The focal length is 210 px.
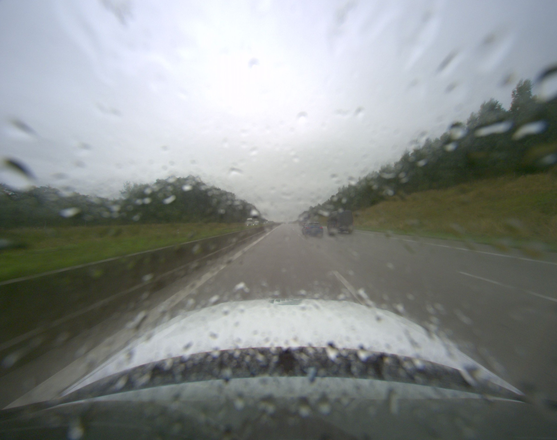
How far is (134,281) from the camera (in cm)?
419

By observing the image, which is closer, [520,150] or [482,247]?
[482,247]

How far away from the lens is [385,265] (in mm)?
6888

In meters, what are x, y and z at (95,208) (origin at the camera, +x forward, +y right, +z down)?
(43.66, -37.35, -2.26)

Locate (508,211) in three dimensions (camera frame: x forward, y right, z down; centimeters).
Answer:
(1648, 1852, -67)

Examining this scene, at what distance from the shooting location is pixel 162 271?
518 centimetres

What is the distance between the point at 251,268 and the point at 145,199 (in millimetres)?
64785

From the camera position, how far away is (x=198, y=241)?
757 centimetres

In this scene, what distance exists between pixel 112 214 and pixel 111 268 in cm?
5701

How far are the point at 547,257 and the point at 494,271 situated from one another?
462cm

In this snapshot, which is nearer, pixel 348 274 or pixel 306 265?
pixel 348 274

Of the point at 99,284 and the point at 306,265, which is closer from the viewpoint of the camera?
the point at 99,284

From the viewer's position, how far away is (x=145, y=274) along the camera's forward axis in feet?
14.8

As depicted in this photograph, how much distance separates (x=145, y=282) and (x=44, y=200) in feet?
174

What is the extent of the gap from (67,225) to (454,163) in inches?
2777

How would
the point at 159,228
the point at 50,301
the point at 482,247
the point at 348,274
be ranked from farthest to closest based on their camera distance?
the point at 159,228 → the point at 482,247 → the point at 348,274 → the point at 50,301

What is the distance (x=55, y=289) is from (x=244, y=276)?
3699mm

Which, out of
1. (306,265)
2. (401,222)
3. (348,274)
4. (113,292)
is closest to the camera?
(113,292)

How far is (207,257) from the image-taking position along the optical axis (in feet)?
26.0

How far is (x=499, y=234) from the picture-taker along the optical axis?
1461 centimetres

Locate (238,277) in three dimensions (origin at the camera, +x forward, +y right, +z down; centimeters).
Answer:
(579, -109, 156)

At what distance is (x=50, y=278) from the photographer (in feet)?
9.34

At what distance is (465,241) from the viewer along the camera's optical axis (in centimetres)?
1328
